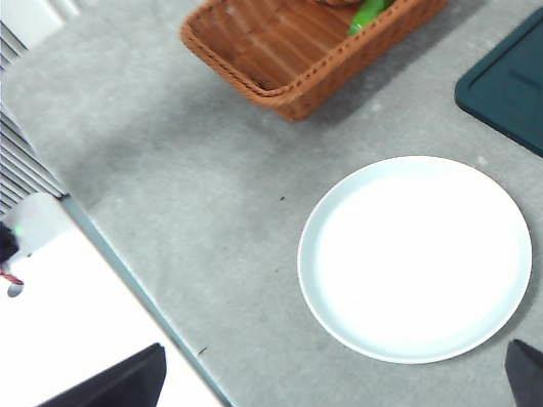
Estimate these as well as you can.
left/right + up/down from the tool axis to the tray seen at <533, 92>
In cm, please. Reply in plain English.
18.5 cm right and 4.7 cm up to line up with the tray seen at <533, 92>.
Teleop check — nudging the hand 16 cm forward, would it still be short of the tray seen at <533, 92>?
yes
